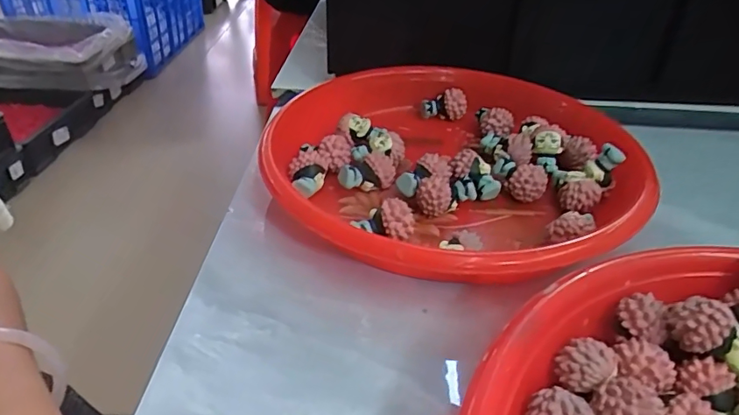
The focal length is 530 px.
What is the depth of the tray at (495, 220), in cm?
28.0
